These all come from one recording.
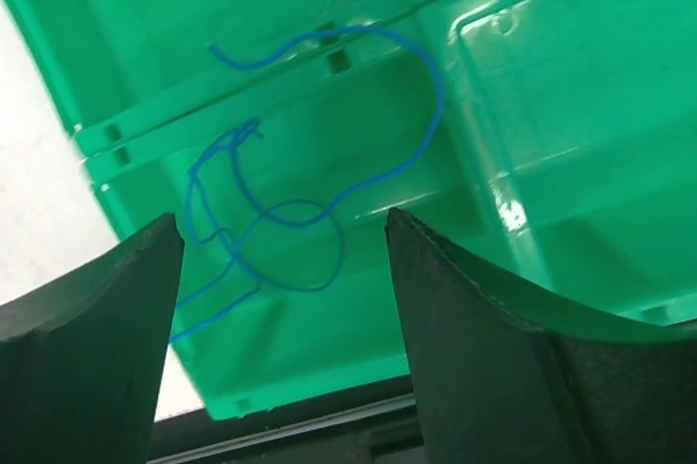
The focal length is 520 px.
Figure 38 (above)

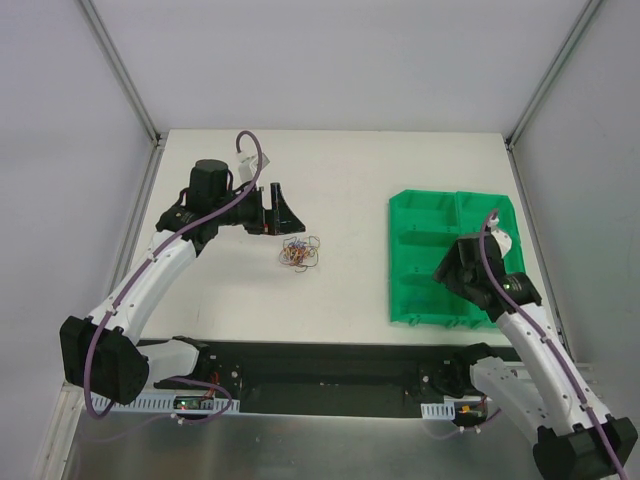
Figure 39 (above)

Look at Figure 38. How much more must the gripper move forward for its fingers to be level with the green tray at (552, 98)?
8.1cm.

